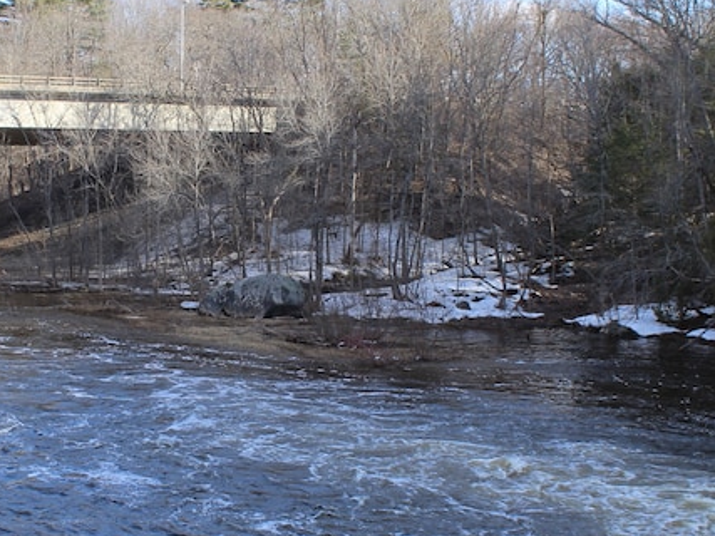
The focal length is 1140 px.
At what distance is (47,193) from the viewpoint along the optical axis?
162ft

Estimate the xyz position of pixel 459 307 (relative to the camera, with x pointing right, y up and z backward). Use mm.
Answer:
(3289, -1295, -38322)

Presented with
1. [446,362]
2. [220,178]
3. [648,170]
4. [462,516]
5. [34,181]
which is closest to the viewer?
[462,516]

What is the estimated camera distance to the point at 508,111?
4633cm

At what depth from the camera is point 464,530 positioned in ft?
46.8

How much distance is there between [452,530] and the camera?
1425cm

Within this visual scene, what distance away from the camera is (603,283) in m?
36.6

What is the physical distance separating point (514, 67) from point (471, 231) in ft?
23.0

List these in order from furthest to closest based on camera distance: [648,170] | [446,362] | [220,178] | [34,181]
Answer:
[34,181] → [220,178] → [648,170] → [446,362]

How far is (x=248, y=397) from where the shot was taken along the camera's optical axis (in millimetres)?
22436

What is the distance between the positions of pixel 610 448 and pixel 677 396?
18.7 feet

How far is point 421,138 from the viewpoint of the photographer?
4164 cm

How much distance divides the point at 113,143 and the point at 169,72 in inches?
167

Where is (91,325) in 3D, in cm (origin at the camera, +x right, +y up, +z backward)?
(-798, -174, -3349)

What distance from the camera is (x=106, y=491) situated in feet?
50.2

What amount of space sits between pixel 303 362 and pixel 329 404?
219 inches

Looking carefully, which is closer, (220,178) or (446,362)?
(446,362)

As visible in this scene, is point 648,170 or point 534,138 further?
point 534,138

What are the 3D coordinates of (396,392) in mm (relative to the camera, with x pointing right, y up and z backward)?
(751, -2543, -23532)

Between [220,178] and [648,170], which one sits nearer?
[648,170]

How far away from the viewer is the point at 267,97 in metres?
45.6

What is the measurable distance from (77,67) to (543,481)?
5200 cm

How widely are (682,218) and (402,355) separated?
897 cm
